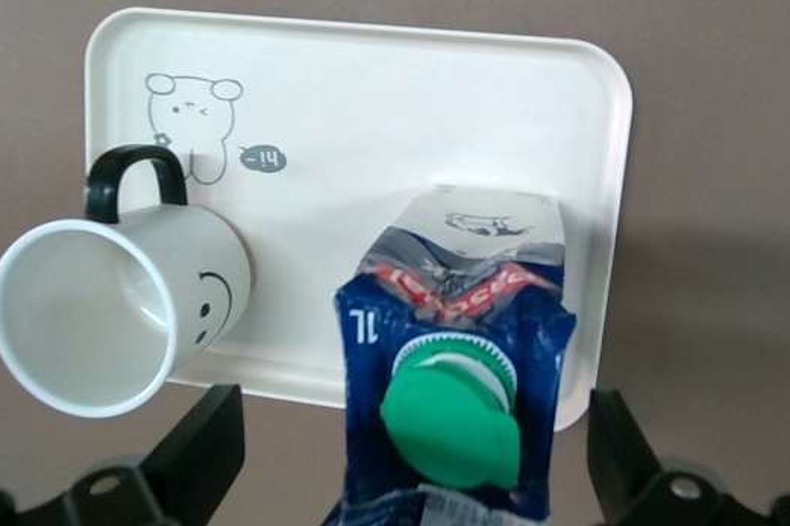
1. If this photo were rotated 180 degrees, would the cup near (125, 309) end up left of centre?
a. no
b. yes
a
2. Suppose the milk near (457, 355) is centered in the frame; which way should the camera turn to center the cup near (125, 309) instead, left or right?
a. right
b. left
b
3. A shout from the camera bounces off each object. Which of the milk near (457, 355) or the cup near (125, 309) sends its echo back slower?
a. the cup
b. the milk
a
